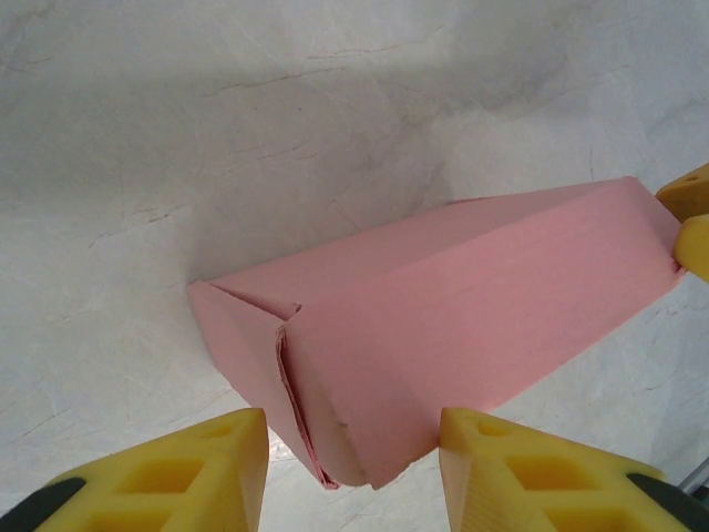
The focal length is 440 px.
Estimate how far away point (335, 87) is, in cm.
21.1
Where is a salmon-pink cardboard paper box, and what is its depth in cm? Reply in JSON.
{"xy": [451, 305], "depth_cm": 10.9}
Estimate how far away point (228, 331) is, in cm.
13.8
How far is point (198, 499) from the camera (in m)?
0.06
